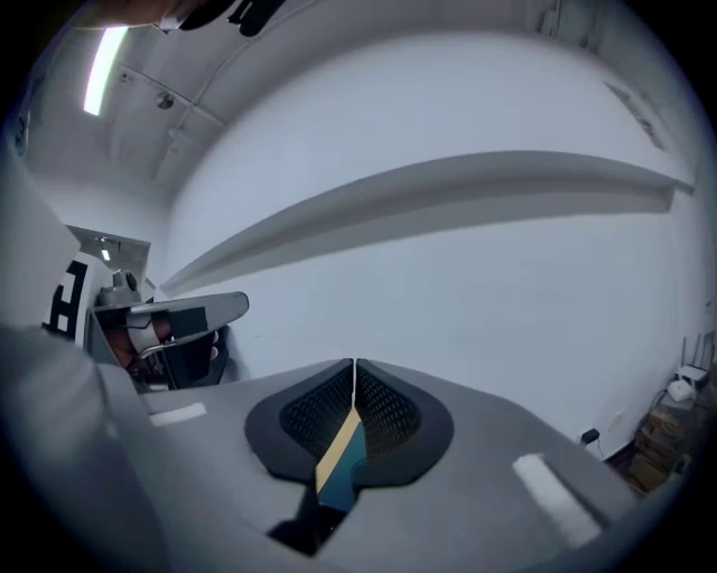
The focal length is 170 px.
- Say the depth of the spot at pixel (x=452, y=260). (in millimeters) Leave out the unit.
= 530
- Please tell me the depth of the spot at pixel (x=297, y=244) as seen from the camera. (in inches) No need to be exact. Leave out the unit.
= 30
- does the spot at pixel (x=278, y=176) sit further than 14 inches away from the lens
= yes
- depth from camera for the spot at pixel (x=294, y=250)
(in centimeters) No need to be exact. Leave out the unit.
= 77
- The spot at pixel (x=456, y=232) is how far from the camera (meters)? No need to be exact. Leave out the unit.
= 0.53
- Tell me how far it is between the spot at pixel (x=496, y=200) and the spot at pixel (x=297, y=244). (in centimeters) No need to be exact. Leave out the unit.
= 85
